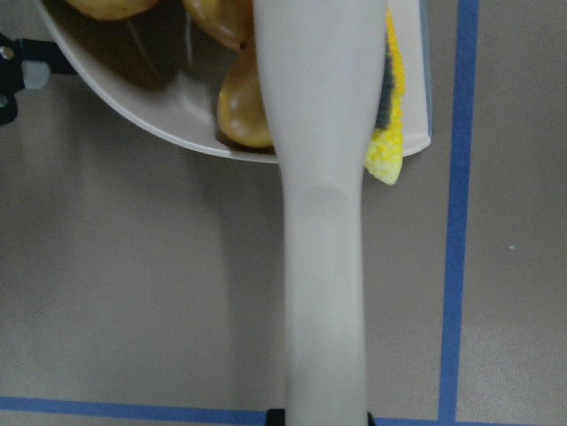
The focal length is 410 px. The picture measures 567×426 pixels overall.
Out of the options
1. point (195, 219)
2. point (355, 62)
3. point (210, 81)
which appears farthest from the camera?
point (195, 219)

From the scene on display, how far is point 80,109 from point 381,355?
226 mm

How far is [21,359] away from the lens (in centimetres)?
27.1

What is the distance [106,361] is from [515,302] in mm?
249

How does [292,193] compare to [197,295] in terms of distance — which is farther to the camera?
[197,295]

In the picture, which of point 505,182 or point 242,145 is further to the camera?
point 505,182

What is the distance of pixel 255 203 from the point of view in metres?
0.234

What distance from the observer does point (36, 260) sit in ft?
0.841

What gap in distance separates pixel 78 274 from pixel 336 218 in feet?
0.677

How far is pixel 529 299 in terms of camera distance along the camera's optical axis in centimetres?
22.5

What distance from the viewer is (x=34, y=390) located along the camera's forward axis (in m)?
0.273

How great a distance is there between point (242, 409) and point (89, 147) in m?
0.185

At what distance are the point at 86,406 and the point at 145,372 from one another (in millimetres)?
51

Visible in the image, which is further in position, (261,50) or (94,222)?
(94,222)

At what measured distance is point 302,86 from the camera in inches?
4.31

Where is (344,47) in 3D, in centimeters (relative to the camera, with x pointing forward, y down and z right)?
(10.9, -4.4, 1.6)

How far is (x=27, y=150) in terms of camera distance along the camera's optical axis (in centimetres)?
24.4

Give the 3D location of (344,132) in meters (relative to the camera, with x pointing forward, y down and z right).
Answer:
(0.110, -0.021, 0.016)

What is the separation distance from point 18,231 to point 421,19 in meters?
0.262

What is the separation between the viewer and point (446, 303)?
9.07 inches

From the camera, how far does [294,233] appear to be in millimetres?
112

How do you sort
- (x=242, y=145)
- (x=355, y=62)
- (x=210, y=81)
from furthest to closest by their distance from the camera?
(x=210, y=81) > (x=242, y=145) > (x=355, y=62)

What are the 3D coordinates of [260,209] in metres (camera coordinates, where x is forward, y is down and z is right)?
(0.234, -0.001, -0.014)
